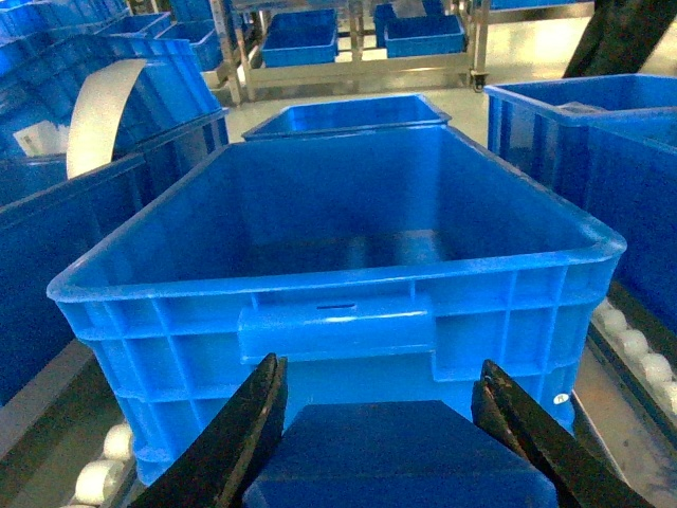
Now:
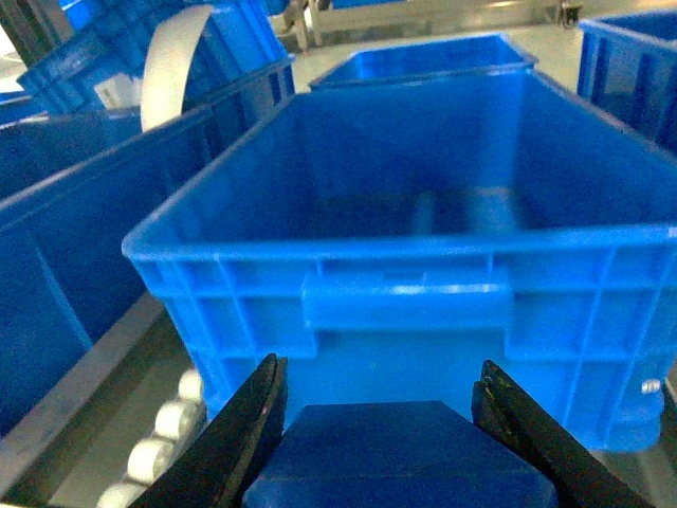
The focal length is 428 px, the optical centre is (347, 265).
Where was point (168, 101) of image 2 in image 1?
[97, 148]
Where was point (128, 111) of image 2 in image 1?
[51, 158]
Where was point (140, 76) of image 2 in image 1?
[66, 124]
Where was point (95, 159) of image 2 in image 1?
[15, 205]
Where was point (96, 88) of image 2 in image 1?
[16, 134]
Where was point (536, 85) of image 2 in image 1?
[451, 138]
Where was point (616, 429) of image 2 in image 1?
hidden
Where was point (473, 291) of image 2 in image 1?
[399, 317]
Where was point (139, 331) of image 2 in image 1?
[59, 386]
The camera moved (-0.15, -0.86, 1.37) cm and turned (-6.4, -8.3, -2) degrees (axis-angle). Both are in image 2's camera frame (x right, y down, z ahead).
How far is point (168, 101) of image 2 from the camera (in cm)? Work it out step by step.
Same point in image 1: (97, 148)
Lens distortion: small
Without the rotation = (97, 148) rotated by (6.4, 8.3, 2) degrees = (172, 98)
Disparity in x = 172 − 168 = 4 px, too small to triangulate
Depth ≈ 56.6 cm
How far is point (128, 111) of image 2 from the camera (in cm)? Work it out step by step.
Same point in image 1: (51, 158)
Lens distortion: small
Without the rotation = (51, 158) rotated by (6.4, 8.3, 2) degrees = (131, 108)
Disparity in x = 131 − 128 = 3 px, too small to triangulate
Depth ≈ 65.4 cm
